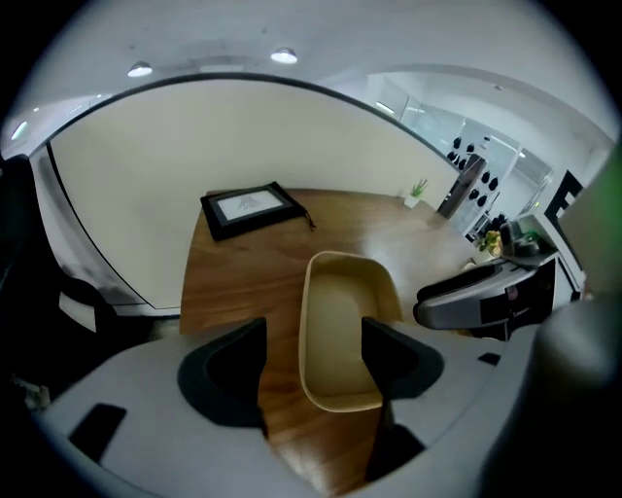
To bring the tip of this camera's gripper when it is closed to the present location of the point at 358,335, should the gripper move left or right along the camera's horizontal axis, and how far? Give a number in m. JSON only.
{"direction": "right", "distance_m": 0.048}

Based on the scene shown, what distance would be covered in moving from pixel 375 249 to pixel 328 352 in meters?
0.22

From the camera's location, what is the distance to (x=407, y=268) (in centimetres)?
27.0

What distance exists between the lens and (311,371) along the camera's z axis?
0.13 meters

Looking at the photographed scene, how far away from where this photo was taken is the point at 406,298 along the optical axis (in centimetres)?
21.8

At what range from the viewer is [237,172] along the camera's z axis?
0.31 meters

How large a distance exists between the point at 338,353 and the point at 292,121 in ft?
1.43

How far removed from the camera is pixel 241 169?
1.012 feet

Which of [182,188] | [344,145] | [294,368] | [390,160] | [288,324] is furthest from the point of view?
[390,160]

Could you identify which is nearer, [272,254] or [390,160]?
[272,254]

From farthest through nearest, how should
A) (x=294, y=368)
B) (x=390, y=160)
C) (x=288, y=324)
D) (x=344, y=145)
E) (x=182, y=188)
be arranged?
(x=390, y=160) > (x=344, y=145) > (x=182, y=188) > (x=288, y=324) > (x=294, y=368)

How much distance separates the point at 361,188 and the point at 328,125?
24.1 centimetres

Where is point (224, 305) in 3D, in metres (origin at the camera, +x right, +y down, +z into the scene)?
(-0.108, 0.071, 0.155)

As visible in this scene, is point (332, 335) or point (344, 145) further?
point (344, 145)

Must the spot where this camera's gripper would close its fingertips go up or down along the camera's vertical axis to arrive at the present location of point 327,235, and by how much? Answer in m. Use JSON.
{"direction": "up", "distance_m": 0.076}

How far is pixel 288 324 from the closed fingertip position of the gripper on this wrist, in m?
0.07

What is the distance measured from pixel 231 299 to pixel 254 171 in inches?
11.87

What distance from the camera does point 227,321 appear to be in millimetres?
144

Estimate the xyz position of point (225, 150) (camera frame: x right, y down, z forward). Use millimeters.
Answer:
(-195, -216, 263)

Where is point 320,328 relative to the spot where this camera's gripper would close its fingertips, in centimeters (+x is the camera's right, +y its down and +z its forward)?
(0.0, 4.4, 5.3)

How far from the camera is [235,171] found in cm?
30.6

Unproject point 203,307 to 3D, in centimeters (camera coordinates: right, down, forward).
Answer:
(-13.2, 7.3, 14.5)

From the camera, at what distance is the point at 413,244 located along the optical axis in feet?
1.11

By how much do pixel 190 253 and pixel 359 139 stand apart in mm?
480

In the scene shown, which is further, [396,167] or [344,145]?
[396,167]

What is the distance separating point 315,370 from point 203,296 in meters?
0.16

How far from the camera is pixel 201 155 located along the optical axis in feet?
0.81
